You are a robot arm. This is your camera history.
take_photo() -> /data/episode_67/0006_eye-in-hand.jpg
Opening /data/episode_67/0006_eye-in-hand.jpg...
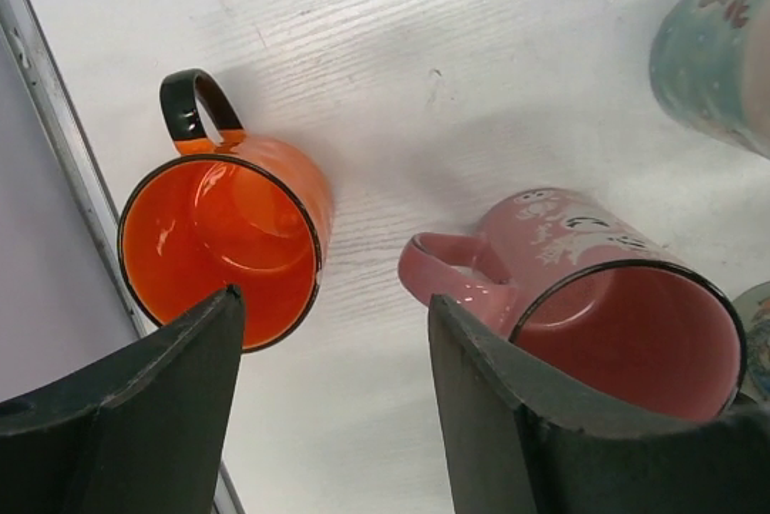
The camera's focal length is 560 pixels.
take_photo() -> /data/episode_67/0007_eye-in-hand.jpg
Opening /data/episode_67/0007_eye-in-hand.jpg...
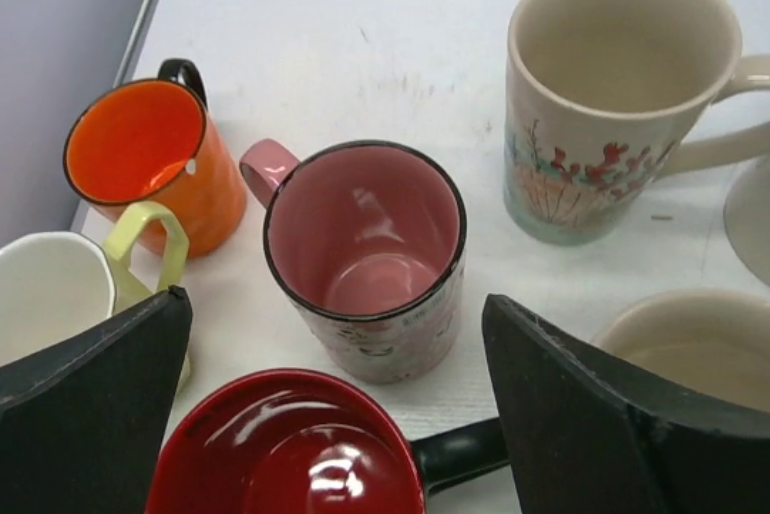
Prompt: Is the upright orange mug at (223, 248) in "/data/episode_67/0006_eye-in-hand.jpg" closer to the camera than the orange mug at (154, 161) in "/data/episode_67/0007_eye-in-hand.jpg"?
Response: yes

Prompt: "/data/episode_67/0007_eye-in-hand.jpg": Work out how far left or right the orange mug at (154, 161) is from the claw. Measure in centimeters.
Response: left: 13.6

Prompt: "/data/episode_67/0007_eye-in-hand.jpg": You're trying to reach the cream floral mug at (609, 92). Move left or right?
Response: right

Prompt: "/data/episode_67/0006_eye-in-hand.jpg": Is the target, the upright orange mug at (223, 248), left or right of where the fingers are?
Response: left

